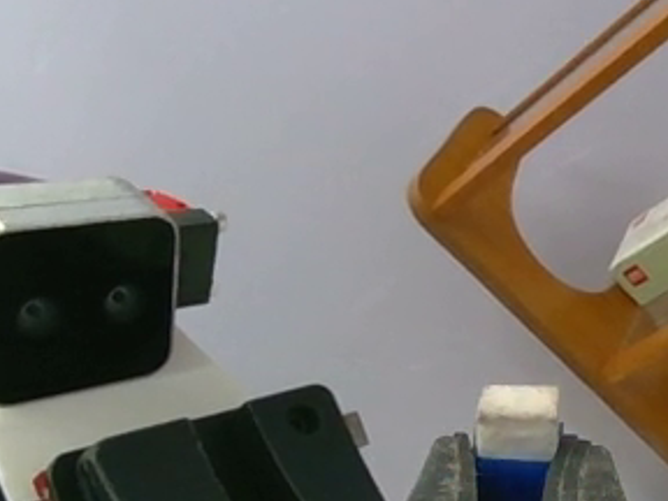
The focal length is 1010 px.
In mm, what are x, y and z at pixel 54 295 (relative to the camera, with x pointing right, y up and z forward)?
(-55, -10, 222)

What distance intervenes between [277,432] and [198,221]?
2.02 inches

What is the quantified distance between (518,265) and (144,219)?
1.231 feet

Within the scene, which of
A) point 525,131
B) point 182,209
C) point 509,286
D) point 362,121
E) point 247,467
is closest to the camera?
point 247,467

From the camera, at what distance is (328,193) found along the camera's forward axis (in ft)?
2.225

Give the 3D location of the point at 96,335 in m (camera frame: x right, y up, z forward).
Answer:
(-0.049, -0.019, 0.230)

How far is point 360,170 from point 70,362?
1.518 ft

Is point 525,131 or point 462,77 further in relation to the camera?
point 462,77

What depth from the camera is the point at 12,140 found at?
667 mm

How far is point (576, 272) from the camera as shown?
689 mm

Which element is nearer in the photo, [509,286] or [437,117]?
[509,286]

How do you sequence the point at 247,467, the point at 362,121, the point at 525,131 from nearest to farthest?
the point at 247,467 < the point at 525,131 < the point at 362,121

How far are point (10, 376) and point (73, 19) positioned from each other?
1.575 feet

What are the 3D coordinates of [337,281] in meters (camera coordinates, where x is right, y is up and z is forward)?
(0.005, -0.021, 0.680)

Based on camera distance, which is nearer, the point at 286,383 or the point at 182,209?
the point at 182,209

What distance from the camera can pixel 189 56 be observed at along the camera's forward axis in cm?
67.2

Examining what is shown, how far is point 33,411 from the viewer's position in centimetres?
22.7

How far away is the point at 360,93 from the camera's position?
2.224 ft

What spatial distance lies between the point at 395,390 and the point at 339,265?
0.092 meters

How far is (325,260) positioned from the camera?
679 mm

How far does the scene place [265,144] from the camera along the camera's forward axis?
67.5 centimetres

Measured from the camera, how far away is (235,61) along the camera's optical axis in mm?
673

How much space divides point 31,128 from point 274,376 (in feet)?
0.681
